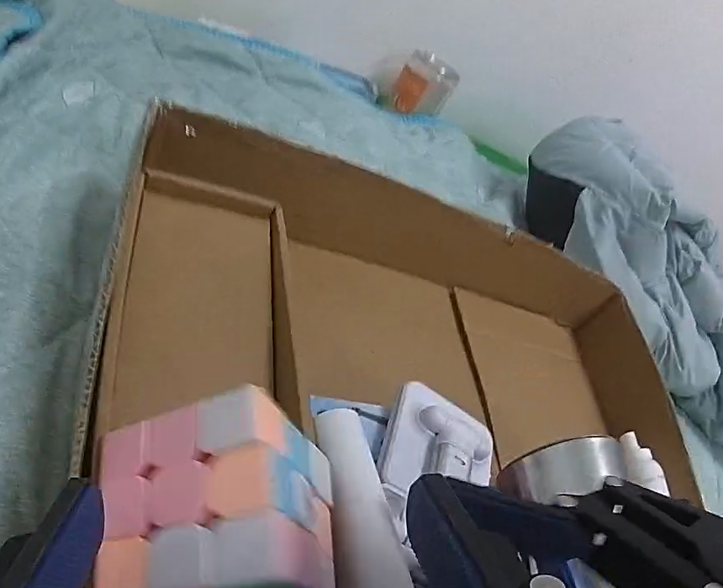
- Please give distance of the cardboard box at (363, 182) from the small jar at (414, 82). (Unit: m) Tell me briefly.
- Around 0.565 metres, point to point.
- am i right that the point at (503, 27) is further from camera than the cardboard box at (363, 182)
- yes
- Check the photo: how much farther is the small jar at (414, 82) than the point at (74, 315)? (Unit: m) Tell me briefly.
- 0.591 metres behind.
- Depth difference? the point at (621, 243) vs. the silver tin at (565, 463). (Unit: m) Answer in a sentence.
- The gap is 0.333 metres.
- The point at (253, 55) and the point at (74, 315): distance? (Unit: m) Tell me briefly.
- About 0.551 metres.
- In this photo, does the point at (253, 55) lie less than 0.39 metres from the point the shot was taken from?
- no
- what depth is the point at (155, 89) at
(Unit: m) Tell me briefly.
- Looks like 0.512 metres.
